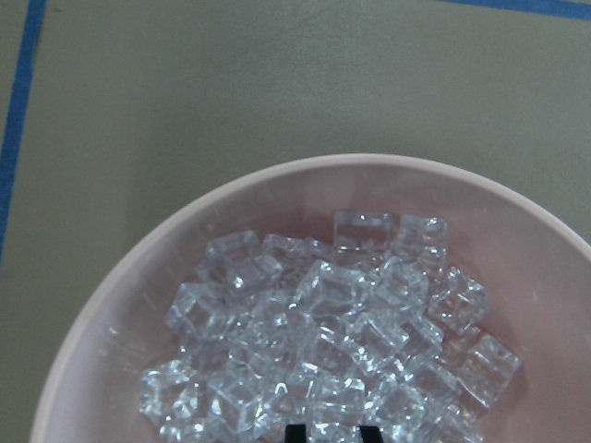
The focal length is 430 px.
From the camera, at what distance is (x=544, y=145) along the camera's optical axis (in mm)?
243

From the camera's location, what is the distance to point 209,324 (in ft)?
0.575

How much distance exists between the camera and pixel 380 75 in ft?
0.795

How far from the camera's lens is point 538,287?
0.524ft

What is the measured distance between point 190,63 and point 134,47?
0.032m

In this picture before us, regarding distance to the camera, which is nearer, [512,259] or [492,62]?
[512,259]

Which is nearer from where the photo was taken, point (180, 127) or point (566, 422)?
point (566, 422)

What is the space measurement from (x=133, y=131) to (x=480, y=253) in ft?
0.608

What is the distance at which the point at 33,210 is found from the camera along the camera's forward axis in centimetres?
22.8

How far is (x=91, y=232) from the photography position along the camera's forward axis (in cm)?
22.9

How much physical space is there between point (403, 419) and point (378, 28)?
0.671 ft

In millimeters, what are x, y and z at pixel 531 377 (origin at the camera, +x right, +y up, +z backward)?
(102, -68, -185)

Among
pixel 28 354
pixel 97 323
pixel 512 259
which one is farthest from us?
pixel 28 354

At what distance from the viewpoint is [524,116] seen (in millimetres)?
244

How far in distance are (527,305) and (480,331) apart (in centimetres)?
2.8

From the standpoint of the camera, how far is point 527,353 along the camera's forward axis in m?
0.183

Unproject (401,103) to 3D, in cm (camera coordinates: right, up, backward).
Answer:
(5.9, 6.6, -24.1)

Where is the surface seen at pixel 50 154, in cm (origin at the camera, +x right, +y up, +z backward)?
(-13.3, 3.6, -23.1)

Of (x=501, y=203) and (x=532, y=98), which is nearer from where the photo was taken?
(x=501, y=203)

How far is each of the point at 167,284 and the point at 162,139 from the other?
0.341ft

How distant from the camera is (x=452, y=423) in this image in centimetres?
18.6

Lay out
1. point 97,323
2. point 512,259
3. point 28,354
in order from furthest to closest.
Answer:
point 28,354 → point 512,259 → point 97,323

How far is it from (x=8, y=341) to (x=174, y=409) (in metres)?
0.111
